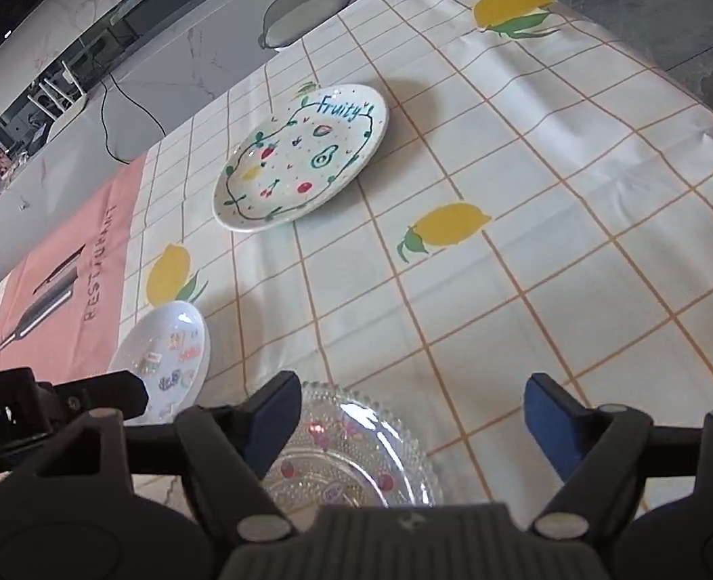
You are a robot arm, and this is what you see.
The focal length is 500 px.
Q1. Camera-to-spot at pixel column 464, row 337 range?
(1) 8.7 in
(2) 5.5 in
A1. (1) 8.7 in

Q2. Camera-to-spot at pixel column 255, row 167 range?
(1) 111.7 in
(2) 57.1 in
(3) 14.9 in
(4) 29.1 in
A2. (3) 14.9 in

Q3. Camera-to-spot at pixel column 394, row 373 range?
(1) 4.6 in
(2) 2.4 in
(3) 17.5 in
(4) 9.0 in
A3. (4) 9.0 in

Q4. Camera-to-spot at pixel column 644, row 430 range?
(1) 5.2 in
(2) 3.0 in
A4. (2) 3.0 in

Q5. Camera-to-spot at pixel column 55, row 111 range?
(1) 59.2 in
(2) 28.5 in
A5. (1) 59.2 in

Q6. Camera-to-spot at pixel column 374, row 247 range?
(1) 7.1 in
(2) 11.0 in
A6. (2) 11.0 in

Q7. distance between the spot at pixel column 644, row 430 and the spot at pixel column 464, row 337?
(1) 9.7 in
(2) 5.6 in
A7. (2) 5.6 in

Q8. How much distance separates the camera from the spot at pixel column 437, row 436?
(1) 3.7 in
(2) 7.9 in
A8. (2) 7.9 in

